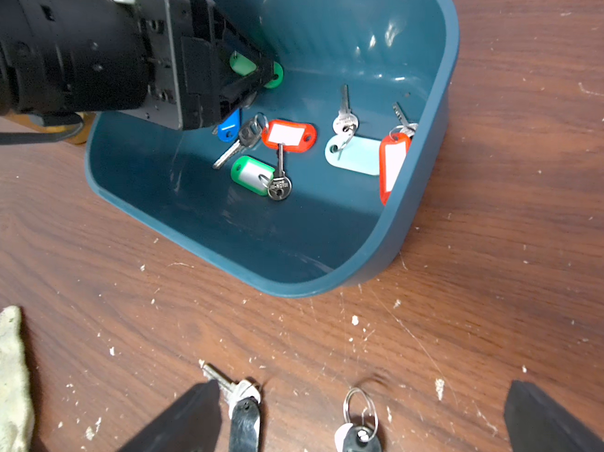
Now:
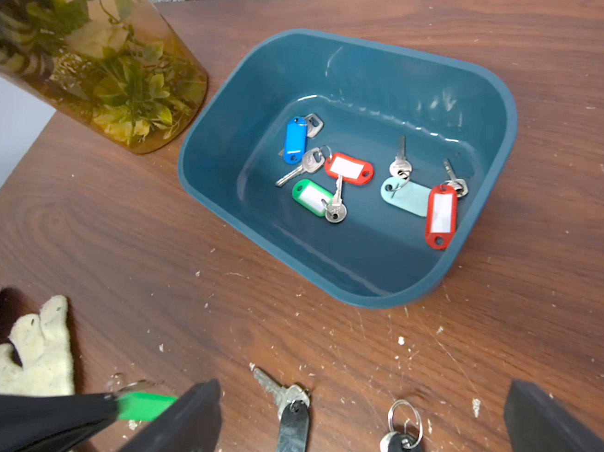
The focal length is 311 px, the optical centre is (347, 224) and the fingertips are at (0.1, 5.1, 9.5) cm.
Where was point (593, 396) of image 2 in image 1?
[574, 366]
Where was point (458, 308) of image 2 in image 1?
[416, 277]
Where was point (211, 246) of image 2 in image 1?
[154, 237]
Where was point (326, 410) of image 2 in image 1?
[279, 404]
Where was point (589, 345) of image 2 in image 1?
[568, 305]
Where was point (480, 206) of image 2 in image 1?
[422, 149]
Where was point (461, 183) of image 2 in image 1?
[414, 128]
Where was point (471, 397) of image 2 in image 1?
[434, 378]
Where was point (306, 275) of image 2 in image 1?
[233, 271]
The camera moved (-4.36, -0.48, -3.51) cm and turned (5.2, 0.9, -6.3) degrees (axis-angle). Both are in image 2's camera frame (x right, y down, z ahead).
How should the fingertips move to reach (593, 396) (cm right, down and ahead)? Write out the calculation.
Match in image 1: (574, 366)
Lens distortion: small
With the camera's turn undone = (574, 366) rotated by (-5.2, -0.9, 6.3) degrees = (559, 425)
Parallax in x = 559 - 593 = -34 px
Pixels from centre = 559 - 347 = 212 px
Depth = (focal length * move right - pixels from centre * move ahead) / parallax = (311 * (-4.36) - 212 * (-3.51)) / (-34) = (-1355.96 - (-744.12)) / (-34) = -611.84 / (-34) = 18.0 cm
Right of the camera ≈ 14.2 cm
Down from the camera ≈ 9.3 cm
From the fingertips = (right, down, depth) - fingertips = (14.2, 9.3, 18.0) - (0.1, 5.1, 9.5) = (14.1, 4.2, 8.5) cm
If I closed now, would that point be between the fingertips? no
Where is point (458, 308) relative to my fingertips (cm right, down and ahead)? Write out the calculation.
Match in image 1: (416, 277)
Lens distortion: small
With the camera's turn undone = (416, 277) rotated by (-5.2, -0.9, 6.3) degrees = (404, 313)
Parallax in x = 404 - 458 = -54 px
Pixels from centre = 404 - 347 = 57 px
Depth = (focal length * move right - pixels from centre * move ahead) / parallax = (311 * (-4.36) - 57 * (-3.51)) / (-54) = (-1355.96 - (-200.07)) / (-54) = -1155.89 / (-54) = 21.4 cm
Right of the camera ≈ 7.7 cm
Down from the camera ≈ 5.4 cm
From the fingertips = (right, down, depth) - fingertips = (7.7, 5.4, 21.4) - (0.1, 5.1, 9.5) = (7.6, 0.3, 11.9) cm
If I closed now, would that point be between the fingertips? no
